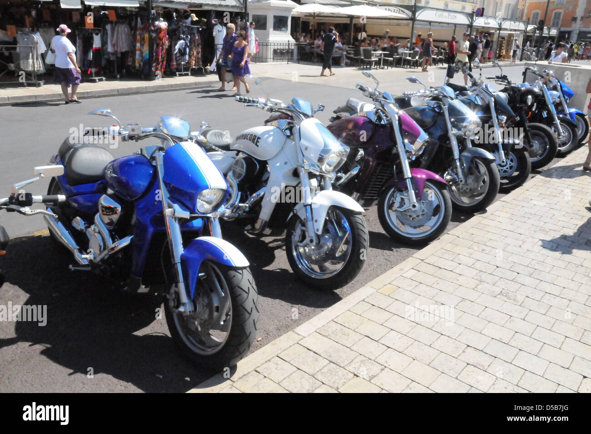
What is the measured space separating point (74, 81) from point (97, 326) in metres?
10.0

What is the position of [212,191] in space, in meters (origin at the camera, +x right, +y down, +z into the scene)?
(-0.48, -0.15, 3.00)

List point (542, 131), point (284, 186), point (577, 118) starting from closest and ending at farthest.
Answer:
point (284, 186) → point (542, 131) → point (577, 118)

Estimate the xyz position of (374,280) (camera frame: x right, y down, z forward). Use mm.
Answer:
(679, 541, 4480)

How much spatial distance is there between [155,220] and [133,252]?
0.31 meters

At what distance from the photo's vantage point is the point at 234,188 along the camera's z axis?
4688 mm

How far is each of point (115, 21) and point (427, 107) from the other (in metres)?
12.4

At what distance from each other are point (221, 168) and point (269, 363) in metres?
2.10

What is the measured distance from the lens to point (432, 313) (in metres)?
3.97

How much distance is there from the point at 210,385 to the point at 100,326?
1.09 meters

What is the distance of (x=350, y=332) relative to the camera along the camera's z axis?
366 centimetres

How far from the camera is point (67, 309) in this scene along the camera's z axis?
12.6 ft

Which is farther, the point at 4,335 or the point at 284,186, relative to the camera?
the point at 284,186

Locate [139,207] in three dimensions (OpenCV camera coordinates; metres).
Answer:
(-1.01, -0.06, 3.38)

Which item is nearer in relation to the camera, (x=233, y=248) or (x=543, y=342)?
(x=233, y=248)

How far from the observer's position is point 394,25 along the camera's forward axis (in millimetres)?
33188

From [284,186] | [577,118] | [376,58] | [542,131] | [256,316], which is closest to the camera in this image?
[256,316]

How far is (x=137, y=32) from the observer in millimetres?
15523

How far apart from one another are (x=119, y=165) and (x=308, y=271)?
173cm

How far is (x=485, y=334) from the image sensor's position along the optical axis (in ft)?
12.2

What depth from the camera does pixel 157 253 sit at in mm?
3438

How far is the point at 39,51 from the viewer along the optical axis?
1347 cm
